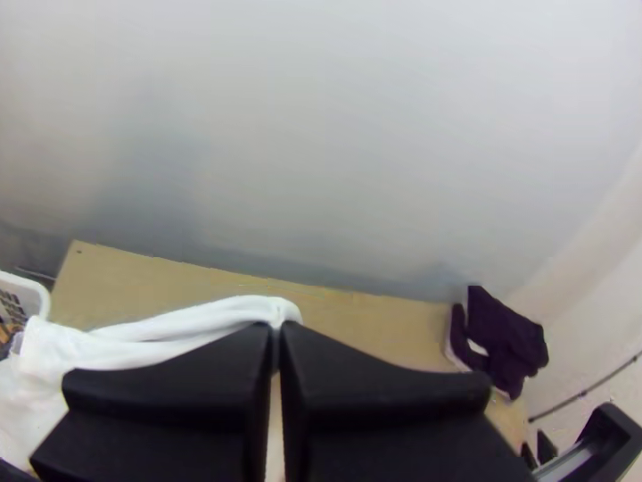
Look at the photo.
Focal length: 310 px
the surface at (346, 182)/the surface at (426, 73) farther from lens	the surface at (346, 182)
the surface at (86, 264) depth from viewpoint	0.46 m
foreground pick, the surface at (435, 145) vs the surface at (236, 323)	the surface at (236, 323)
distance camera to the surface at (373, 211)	0.70 m
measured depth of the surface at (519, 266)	0.96 m
